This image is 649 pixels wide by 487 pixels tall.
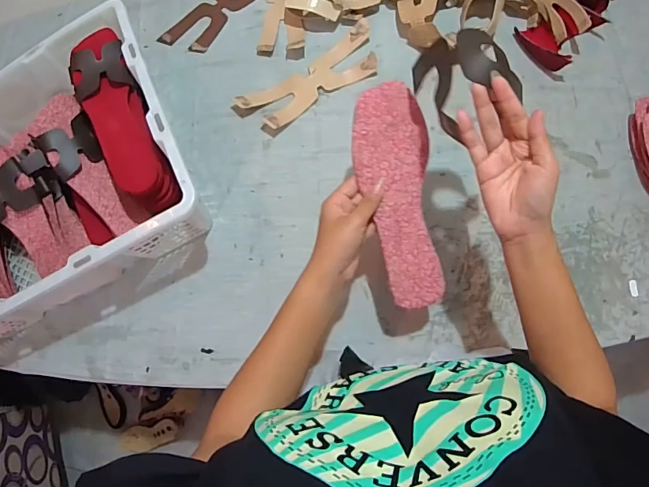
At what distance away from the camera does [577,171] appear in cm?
61.8

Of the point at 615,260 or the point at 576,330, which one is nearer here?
the point at 576,330

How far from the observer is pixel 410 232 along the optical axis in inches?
19.99

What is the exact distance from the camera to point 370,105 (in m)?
0.497

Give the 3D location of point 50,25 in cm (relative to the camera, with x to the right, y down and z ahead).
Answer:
(-53.3, -39.2, 75.1)

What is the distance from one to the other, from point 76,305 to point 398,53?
608 millimetres

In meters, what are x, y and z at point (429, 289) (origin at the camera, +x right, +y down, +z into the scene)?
(0.111, 0.051, 0.508)

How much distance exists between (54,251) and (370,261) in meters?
0.438

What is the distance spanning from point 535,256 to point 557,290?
0.036m

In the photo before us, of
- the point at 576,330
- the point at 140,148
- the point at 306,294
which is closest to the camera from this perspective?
the point at 576,330

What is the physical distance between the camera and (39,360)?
63.8 cm

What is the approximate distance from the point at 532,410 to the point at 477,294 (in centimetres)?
34.7

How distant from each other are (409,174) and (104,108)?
38.3cm

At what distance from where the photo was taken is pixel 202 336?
62.8 cm

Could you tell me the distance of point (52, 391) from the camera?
52.73 inches

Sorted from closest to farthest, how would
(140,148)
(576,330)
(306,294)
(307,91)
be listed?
(576,330)
(306,294)
(140,148)
(307,91)

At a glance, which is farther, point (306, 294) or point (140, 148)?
point (140, 148)

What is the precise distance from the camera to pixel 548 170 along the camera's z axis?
36.1 cm

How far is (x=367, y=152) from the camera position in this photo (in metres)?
0.501

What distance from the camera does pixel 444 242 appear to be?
0.618 m

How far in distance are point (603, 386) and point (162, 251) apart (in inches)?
21.91

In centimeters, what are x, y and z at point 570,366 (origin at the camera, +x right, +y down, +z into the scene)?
(20.8, 11.4, 37.2)
